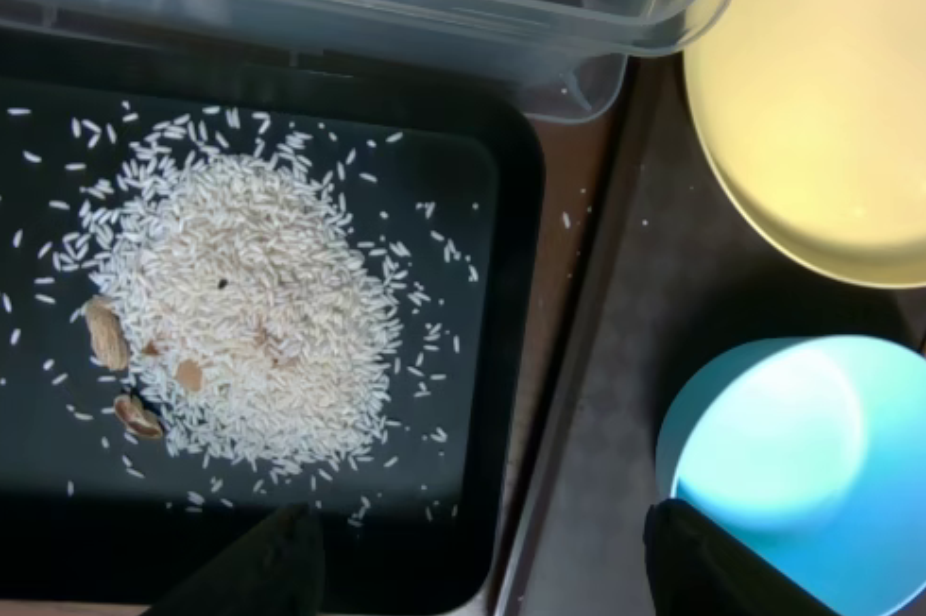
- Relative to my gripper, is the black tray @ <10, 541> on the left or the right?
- Left
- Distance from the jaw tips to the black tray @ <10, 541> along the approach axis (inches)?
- 4.1 inches
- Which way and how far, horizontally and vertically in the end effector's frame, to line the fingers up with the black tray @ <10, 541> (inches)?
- Left: 7.2 inches, down: 4.4 inches
